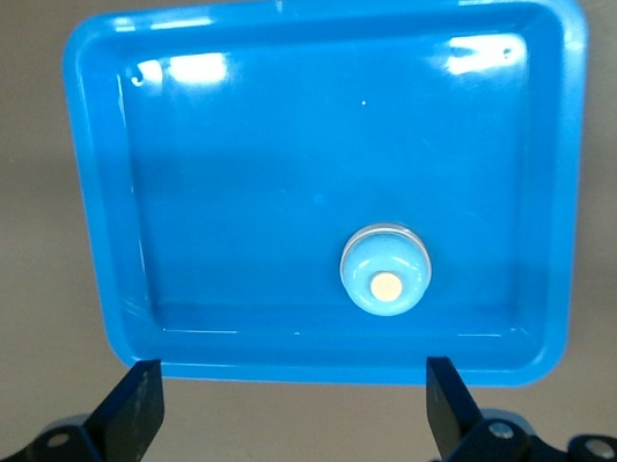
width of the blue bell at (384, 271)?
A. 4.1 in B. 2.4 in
B.

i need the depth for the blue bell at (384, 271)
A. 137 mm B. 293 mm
B.

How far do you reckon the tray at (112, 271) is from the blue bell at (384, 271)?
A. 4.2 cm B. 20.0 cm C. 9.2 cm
B.

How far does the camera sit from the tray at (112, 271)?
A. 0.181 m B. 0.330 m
B.

